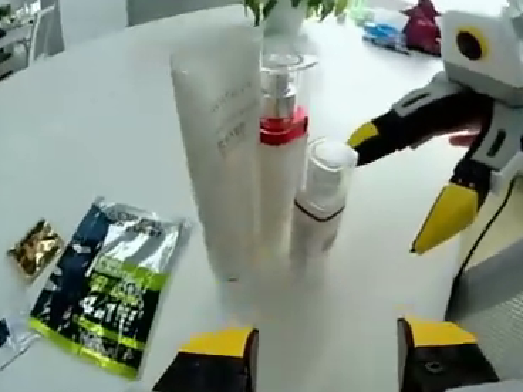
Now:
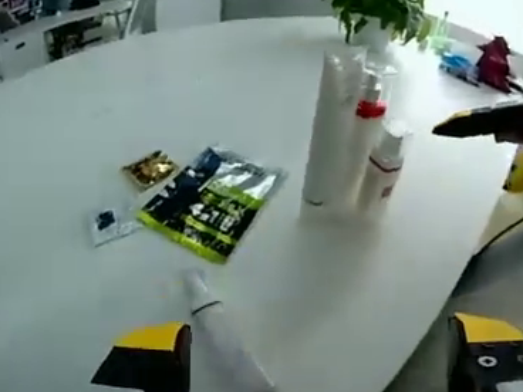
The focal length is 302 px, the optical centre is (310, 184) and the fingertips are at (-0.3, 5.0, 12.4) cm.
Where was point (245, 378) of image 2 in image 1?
out of view
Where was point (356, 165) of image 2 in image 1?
[277, 210]
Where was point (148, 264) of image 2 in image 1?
out of view
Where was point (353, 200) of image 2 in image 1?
[284, 252]
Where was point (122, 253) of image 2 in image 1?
[25, 378]
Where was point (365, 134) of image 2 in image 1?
[284, 164]
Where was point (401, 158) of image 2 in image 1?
[341, 199]
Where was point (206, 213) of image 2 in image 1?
[100, 309]
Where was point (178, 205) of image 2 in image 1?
[68, 301]
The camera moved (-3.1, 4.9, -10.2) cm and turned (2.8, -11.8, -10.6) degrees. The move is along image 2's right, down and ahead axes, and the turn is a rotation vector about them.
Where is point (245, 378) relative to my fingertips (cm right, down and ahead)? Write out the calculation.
Match in image 1: out of view, so can't triangulate
Depth by eye ~ 17.6 cm
Right of the camera ~ -4.6 cm
Down from the camera ~ 13.6 cm
Offset = (right, down, depth) - fingertips = (-4.6, 13.6, 17.6) - (-0.3, 5.0, 12.4) = (-4.3, 8.6, 5.2) cm
Is that point where the fingertips would close? no
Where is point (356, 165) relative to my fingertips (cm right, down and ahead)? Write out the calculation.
Match in image 1: (277, 210)
Lens distortion: small
With the camera's turn undone = (277, 210) rotated by (-2.8, 11.8, 10.6) degrees = (333, 224)
Shift in y = 224 - 165 = 59 px
Pixels from centre = 224 - 184 = 40 px
Depth = (focal length * move down - pixels from centre * move ahead) / shift = (302 * 4.9 - 40 * (-10.2)) / 59 = (1479.8 - (-408)) / 59 = 1887.8 / 59 = 32.0 cm
Right of the camera = (x - centre x) * depth / focal length = (356 - 310) * 32.0 / 302 = 4.9 cm
Down from the camera = (y - centre y) * depth / focal length = (165 - 184) * 32.0 / 302 = -2.0 cm
Offset = (right, down, depth) - fingertips = (4.9, -2.0, 32.0) - (-0.3, 5.0, 12.4) = (5.2, -7.0, 19.6) cm
Is that point where the fingertips would close? no
